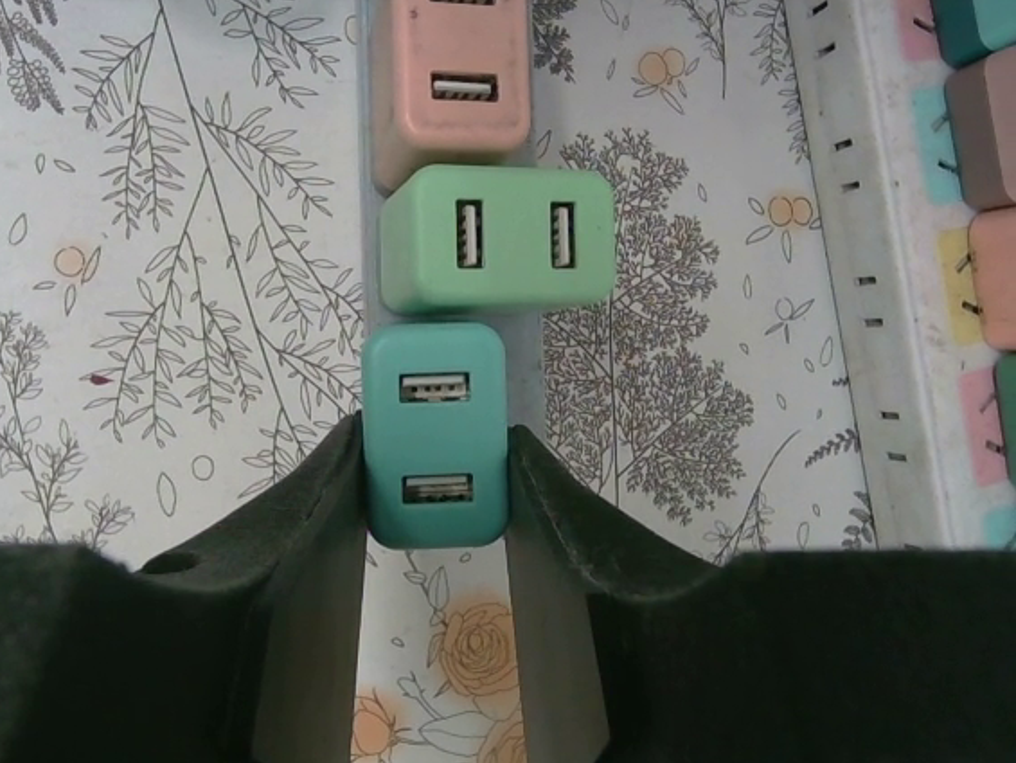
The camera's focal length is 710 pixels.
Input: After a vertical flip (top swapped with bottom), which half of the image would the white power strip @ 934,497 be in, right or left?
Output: right
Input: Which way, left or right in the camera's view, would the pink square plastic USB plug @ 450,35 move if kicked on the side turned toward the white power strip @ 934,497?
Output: left
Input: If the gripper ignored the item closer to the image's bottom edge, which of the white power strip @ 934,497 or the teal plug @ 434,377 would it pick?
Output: the teal plug
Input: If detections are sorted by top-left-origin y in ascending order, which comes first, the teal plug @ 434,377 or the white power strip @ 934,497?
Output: the teal plug
